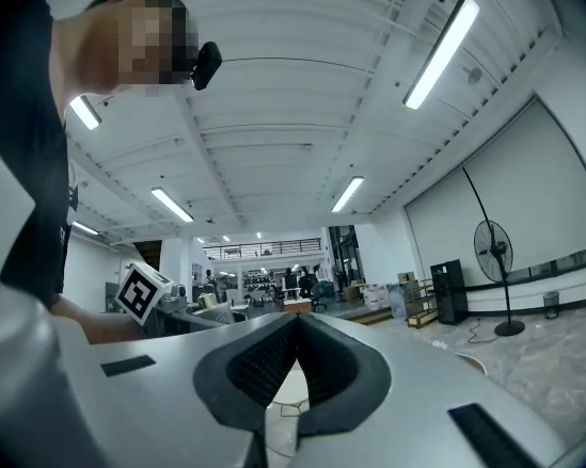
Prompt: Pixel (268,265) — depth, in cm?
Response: roughly 509.5cm

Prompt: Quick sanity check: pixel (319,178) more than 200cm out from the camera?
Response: yes

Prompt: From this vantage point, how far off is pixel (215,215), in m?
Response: roughly 3.819m

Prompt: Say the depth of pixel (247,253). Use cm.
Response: roughly 515.6cm

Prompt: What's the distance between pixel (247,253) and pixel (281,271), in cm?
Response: roughly 126.9cm

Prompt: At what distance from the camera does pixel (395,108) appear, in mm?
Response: roughly 1470mm

